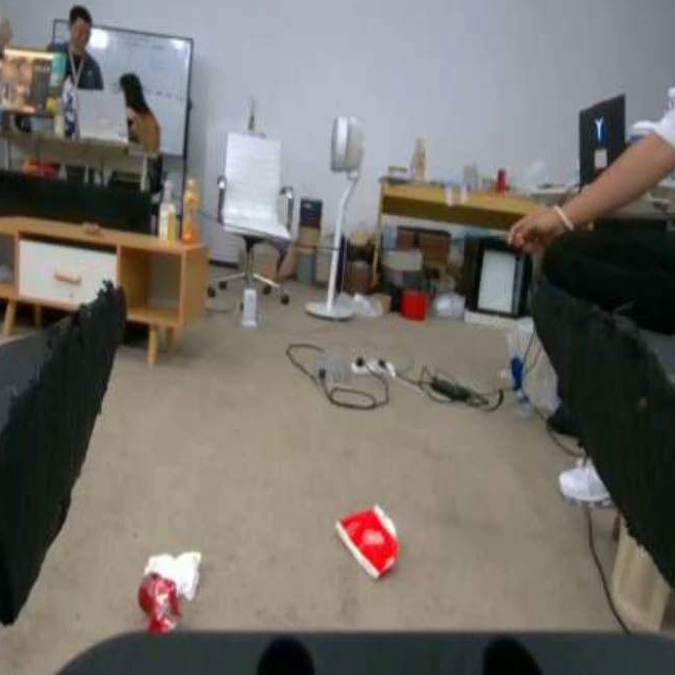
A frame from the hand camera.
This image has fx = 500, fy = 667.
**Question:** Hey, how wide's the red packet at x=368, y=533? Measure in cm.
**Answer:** 11.0

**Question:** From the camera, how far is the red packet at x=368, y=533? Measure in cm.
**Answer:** 115.6

